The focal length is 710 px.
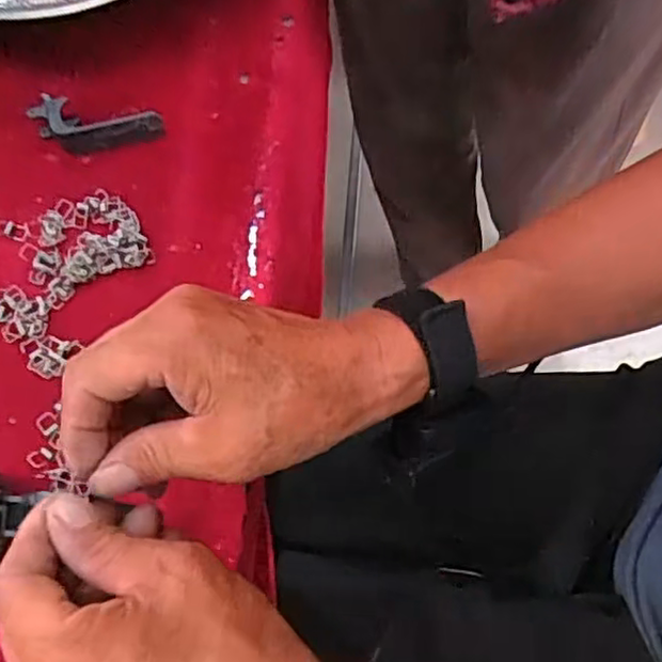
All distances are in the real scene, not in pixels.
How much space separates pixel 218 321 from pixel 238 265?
0.566 feet

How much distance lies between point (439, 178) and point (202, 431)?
0.613m

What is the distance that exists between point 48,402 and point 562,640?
0.338 metres

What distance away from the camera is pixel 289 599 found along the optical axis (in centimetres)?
41.3

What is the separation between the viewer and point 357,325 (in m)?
0.321

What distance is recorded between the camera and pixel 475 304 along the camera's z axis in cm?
31.7

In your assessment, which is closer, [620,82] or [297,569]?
[297,569]

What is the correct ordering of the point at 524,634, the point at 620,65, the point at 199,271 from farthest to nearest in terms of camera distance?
the point at 620,65 → the point at 199,271 → the point at 524,634

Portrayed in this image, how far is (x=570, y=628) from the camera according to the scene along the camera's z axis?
39.9cm

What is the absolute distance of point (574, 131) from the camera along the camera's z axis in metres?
0.662

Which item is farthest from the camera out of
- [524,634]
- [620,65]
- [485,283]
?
[620,65]

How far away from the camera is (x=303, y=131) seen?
508 mm

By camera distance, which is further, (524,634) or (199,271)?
(199,271)

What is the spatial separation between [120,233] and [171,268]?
0.129 ft

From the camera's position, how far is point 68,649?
23.0 cm

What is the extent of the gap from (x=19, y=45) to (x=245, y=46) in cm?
14.5

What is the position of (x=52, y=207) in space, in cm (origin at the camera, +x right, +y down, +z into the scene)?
(-17.7, -7.3, 48.4)

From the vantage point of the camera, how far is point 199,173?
489mm

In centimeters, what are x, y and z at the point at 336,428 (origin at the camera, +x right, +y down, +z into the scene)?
(0.3, 4.3, 29.3)

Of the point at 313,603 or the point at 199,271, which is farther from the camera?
the point at 199,271

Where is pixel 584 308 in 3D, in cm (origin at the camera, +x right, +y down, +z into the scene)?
(12.0, -0.8, 32.9)

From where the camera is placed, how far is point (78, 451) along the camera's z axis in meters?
0.292

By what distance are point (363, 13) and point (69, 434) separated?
1.568 feet
